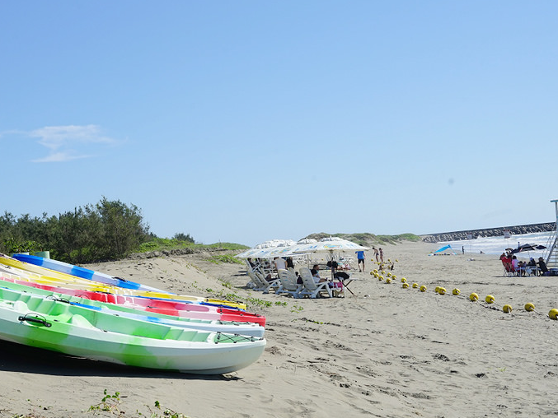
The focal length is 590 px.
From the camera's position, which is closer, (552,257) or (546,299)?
(546,299)

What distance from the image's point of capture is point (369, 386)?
7267 mm

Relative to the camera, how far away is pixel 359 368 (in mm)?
8125

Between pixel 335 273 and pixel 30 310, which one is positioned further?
pixel 335 273

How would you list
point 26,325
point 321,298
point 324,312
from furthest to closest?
point 321,298 → point 324,312 → point 26,325

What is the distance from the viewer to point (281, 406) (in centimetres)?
584

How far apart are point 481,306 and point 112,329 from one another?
10.3m

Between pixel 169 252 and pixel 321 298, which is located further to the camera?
pixel 169 252

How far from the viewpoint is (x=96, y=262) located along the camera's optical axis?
77.5ft

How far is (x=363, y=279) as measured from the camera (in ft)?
76.3

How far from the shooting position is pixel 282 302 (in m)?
14.9

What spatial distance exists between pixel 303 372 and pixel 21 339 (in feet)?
11.1

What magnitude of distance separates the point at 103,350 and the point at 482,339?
694 cm

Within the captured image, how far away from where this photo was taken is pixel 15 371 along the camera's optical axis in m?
5.65

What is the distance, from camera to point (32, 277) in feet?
32.5

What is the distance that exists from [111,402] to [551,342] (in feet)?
26.2

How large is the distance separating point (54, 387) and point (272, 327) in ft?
18.8

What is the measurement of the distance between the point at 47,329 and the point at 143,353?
1020 millimetres

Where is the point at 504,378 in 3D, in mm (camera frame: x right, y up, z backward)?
(2935, -2203, -7944)

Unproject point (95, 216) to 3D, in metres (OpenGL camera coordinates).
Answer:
(-7.74, -0.34, -24.58)

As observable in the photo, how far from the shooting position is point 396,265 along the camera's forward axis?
33.8 meters

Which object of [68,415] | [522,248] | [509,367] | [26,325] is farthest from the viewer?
[522,248]

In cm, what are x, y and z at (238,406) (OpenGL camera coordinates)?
(-38, -185, -557)
